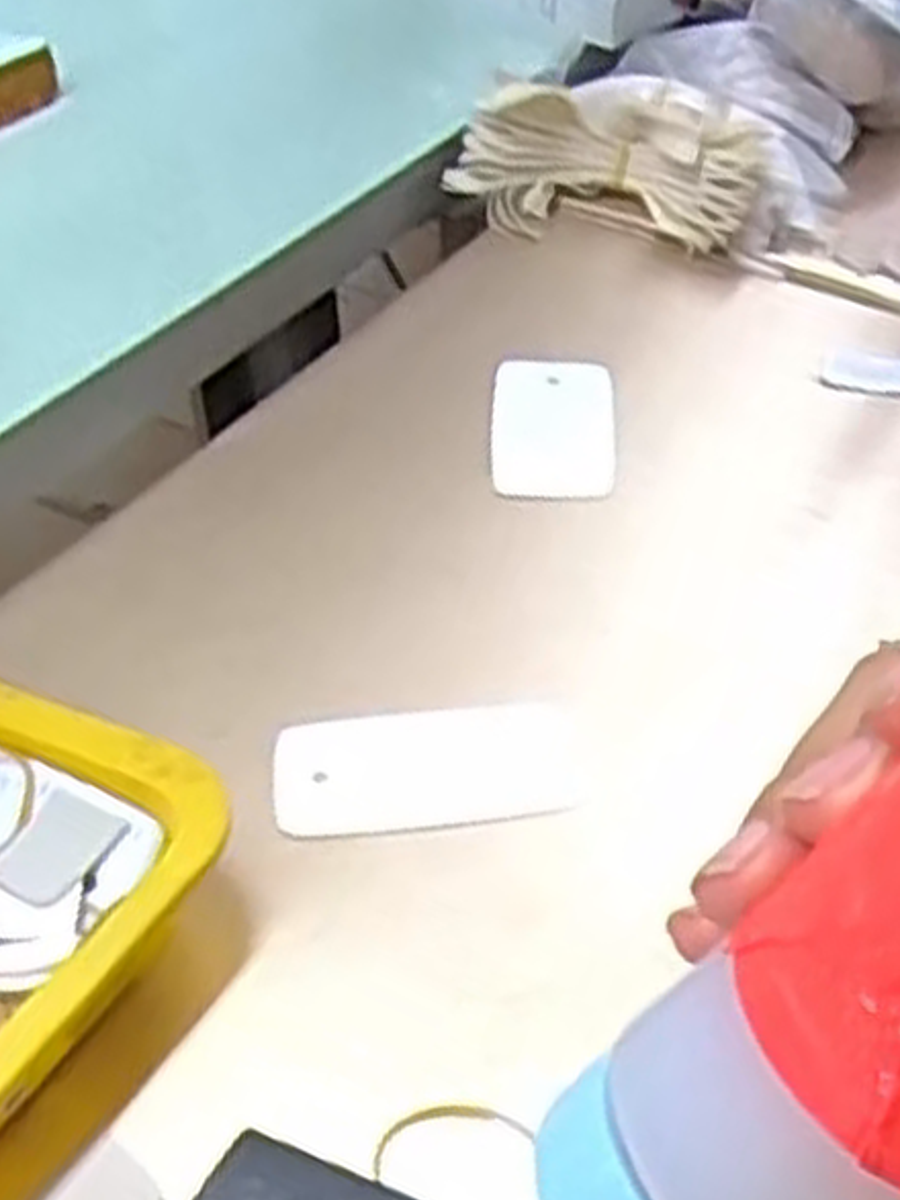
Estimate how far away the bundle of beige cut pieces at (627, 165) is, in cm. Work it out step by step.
Edges: (461, 141), (770, 177)
Actual size ≈ 16.4 cm
Apparent size = √((770 - 461)² + (177 - 141)²) = 311 px
Focal length ≈ 1580 px
Distance = focal length · actual size / apparent size = 1580 · 16.4 / 311 = 83.3 cm
